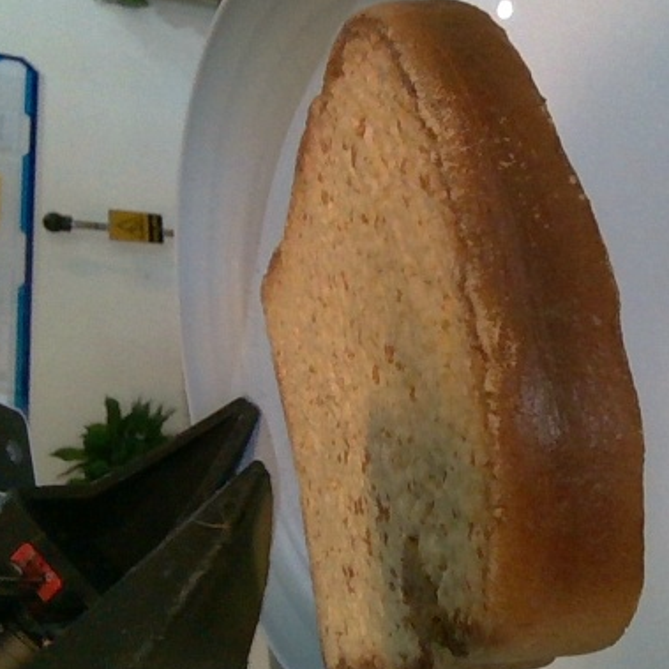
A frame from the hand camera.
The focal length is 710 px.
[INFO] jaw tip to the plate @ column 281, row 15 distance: 16.2 cm
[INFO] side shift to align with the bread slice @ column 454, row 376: 0.5 cm left
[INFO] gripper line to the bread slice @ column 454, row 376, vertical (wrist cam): 2.4 cm up
